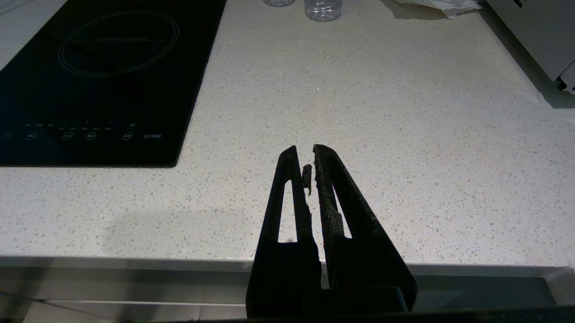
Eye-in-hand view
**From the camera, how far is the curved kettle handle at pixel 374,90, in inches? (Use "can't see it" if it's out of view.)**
can't see it

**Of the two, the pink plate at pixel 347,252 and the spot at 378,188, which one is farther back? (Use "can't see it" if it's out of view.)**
can't see it

